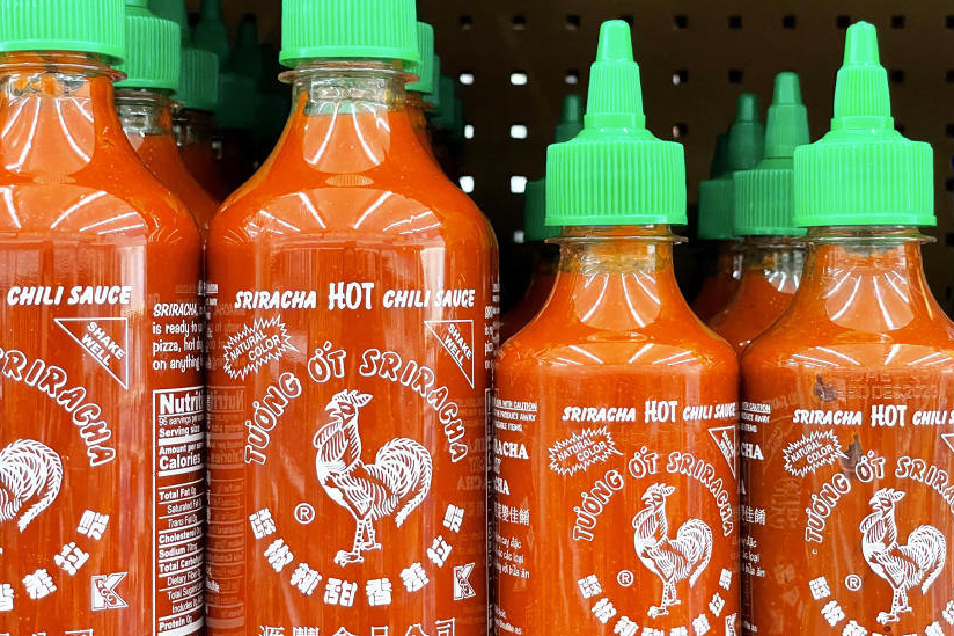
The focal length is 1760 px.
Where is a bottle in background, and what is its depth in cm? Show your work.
Position in the image: (767, 223)
Edge pixels: (741, 350), (792, 72)
Span in pixels = √((792 - 741)² + (350 - 72)²) = 283 px
Real span ≈ 8.6 cm
Distance = focal length · real span / span in pixels = 1760 · 8.6 / 283 = 53.5 cm
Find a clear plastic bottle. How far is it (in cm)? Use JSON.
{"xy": [352, 350], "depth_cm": 44.8}
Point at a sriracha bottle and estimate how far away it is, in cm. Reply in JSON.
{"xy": [865, 422], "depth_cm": 44.9}
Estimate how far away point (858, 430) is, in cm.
45.0
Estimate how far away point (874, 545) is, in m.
0.449
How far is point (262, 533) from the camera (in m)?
0.452
